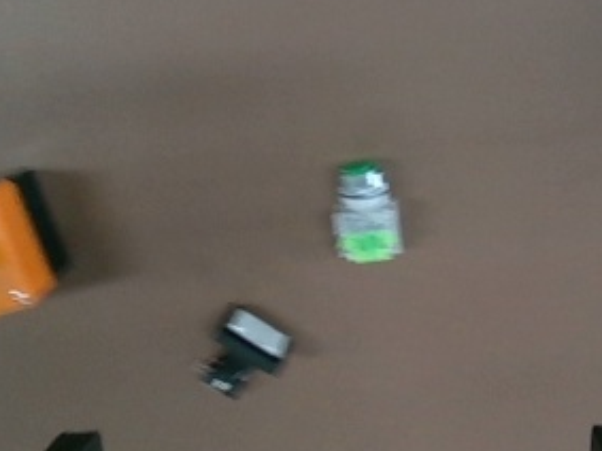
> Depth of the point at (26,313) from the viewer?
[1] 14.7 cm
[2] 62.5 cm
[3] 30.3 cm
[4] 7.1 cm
2
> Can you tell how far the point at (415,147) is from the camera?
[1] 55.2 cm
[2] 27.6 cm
1
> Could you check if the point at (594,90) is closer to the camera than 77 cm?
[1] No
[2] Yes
2
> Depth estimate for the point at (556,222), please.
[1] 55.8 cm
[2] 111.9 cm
1
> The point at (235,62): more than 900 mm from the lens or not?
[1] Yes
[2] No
2
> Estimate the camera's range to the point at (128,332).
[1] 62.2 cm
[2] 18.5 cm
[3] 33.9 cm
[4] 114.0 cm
1
